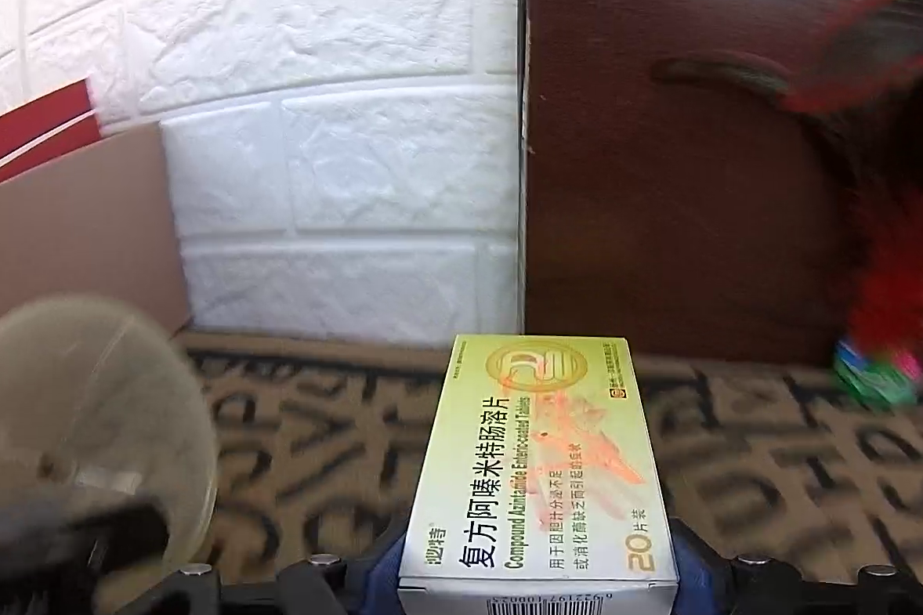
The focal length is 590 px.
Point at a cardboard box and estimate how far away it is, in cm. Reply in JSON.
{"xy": [540, 524], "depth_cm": 12.3}
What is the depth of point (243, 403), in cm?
22.4
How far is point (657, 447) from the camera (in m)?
0.202
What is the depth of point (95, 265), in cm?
21.4
